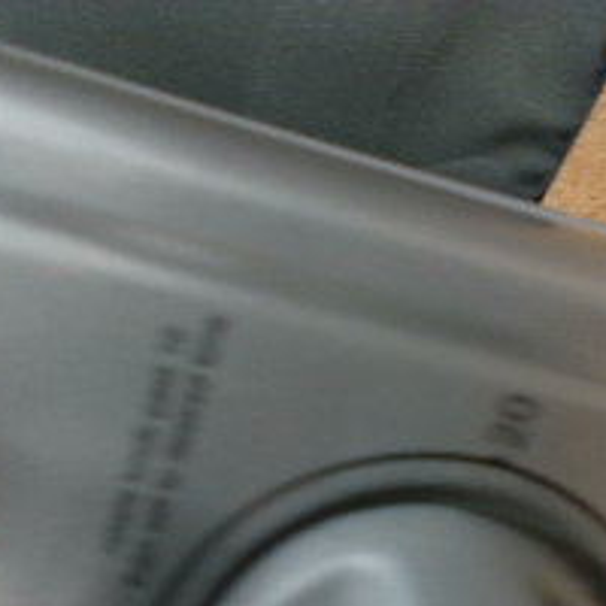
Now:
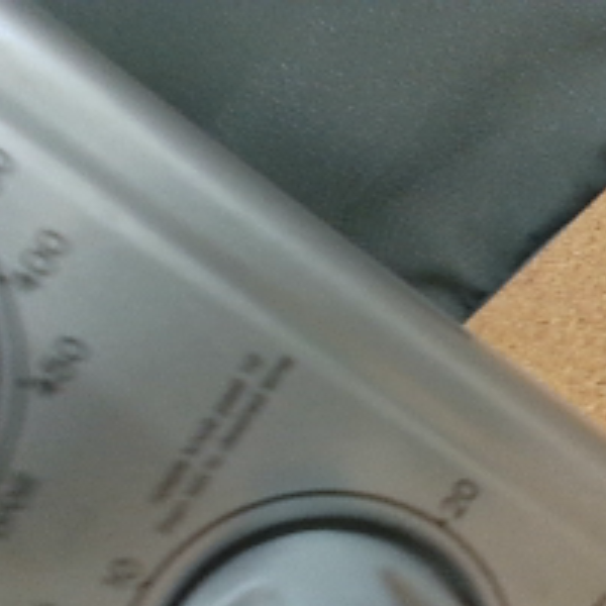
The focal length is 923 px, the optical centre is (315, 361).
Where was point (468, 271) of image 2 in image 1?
[546, 113]
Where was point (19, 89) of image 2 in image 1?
out of view
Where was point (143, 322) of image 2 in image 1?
[10, 335]
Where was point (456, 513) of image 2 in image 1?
[514, 442]
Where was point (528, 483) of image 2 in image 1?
[599, 373]
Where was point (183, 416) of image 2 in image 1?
[109, 435]
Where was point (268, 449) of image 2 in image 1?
[234, 441]
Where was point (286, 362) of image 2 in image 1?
[217, 322]
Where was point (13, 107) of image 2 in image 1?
out of view
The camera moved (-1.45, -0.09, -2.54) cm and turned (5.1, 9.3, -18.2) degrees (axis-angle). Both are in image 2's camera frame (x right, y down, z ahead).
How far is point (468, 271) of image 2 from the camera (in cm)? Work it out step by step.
Match in image 1: (546, 113)
Lens distortion: small
With the camera's turn undone = (546, 113) rotated by (-5.1, -9.3, 18.2) degrees = (441, 261)
Disparity in x = 441 - 468 = -27 px
Pixels from centre = 441 - 315 = 126 px
Depth = (focal length * move right - pixels from centre * move ahead) / disparity = (923 * (-1.45) - 126 * (-2.54)) / (-27) = (-1338.35 - (-320.04)) / (-27) = -1018.31 / (-27) = 37.7 cm
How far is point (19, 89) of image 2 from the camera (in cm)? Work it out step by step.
Match in image 1: out of view, so can't triangulate
Depth by eye ~ 8.2 cm
